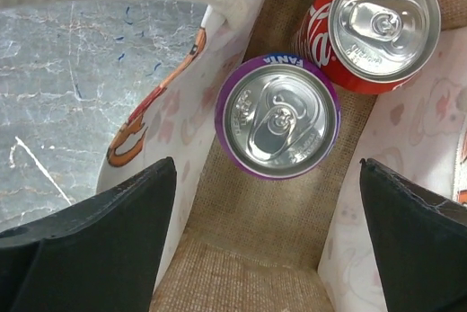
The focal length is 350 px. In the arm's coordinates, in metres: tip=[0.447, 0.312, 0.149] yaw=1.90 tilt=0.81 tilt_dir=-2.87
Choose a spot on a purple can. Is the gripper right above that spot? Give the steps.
Purple can: at (277, 120)
Going straight down, the gripper lands at: (264, 163)
Offset right in the picture ≈ 0.007 m
Offset up in the picture ≈ 0.021 m
Picture right, in the arm's axes = (cos(yaw), sin(yaw)) = (cos(1.90), sin(1.90)) = (-0.323, 0.946)
Picture up, in the arm's axes = (-sin(yaw), cos(yaw)) = (-0.946, -0.323)
Move = offset right × picture right + offset up × picture up = 0.007 × (-0.323, 0.946) + 0.021 × (-0.946, -0.323) = (-0.022, 0.000) m
Goal = tip + move = (0.447, 0.312) + (-0.022, 0.000) = (0.425, 0.312) m
Length of the move = √((-0.022)² + 0.000²) = 0.022 m
Lined up (within 0.02 m)? 0.022 ≥ 0.02, so no
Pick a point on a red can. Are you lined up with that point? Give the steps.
Red can: at (379, 18)
Going straight down, the gripper lands at: (264, 163)
Offset right in the picture ≈ 0.054 m
Offset up in the picture ≈ 0.068 m
Picture right, in the arm's axes = (cos(yaw), sin(yaw)) = (cos(1.90), sin(1.90)) = (-0.323, 0.946)
Picture up, in the arm's axes = (-sin(yaw), cos(yaw)) = (-0.946, -0.323)
Move = offset right × picture right + offset up × picture up = 0.054 × (-0.323, 0.946) + 0.068 × (-0.946, -0.323) = (-0.082, 0.029) m
Goal = tip + move = (0.447, 0.312) + (-0.082, 0.029) = (0.365, 0.341) m
Length of the move = √((-0.082)² + 0.029²) = 0.087 m
Lined up (within 0.02 m)? 0.087 ≥ 0.02, so no
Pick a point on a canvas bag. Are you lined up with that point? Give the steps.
Canvas bag: at (244, 292)
Going straight down, the gripper lands at: (264, 163)
Offset right in the picture ≈ -0.010 m
Offset up in the picture ≈ -0.083 m
Picture right, in the arm's axes = (cos(yaw), sin(yaw)) = (cos(1.90), sin(1.90)) = (-0.323, 0.946)
Picture up, in the arm's axes = (-sin(yaw), cos(yaw)) = (-0.946, -0.323)
Move = offset right × picture right + offset up × picture up = -0.010 × (-0.323, 0.946) + (-0.083) × (-0.946, -0.323) = (0.082, 0.017) m
Goal = tip + move = (0.447, 0.312) + (0.082, 0.017) = (0.529, 0.329) m
Length of the move = √(0.082² + 0.017²) = 0.084 m
Lined up (within 0.02 m)? 0.084 ≥ 0.02, so no
